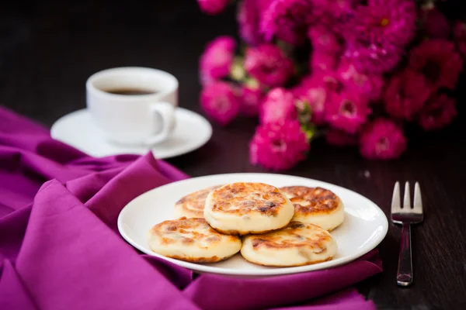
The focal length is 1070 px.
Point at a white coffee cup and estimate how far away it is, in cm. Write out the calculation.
Pixel: (133, 107)
Edges: (86, 94), (174, 114)
Size in pixels = √((174 - 86)² + (114 - 94)²) = 90 px
True size ≈ 8.4 cm
Distance = focal length · true size / size in pixels = 1070 · 8.4 / 90 = 99.9 cm
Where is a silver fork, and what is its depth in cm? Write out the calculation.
Pixel: (406, 222)
Edges: (404, 285), (407, 182)
Size in pixels = √((407 - 404)² + (285 - 182)²) = 103 px
True size ≈ 8.1 cm
Distance = focal length · true size / size in pixels = 1070 · 8.1 / 103 = 84.1 cm
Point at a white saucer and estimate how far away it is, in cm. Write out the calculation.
Pixel: (100, 146)
Edges: (50, 134), (210, 136)
Size in pixels = √((210 - 50)² + (136 - 134)²) = 160 px
True size ≈ 15.4 cm
Distance = focal length · true size / size in pixels = 1070 · 15.4 / 160 = 103.0 cm
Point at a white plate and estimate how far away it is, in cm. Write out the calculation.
Pixel: (165, 199)
Edges: (120, 215), (386, 227)
Size in pixels = √((386 - 120)² + (227 - 215)²) = 266 px
True size ≈ 19.9 cm
Distance = focal length · true size / size in pixels = 1070 · 19.9 / 266 = 80.0 cm
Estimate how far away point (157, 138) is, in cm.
99.1
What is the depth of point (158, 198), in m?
0.834
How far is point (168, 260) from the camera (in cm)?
72.7
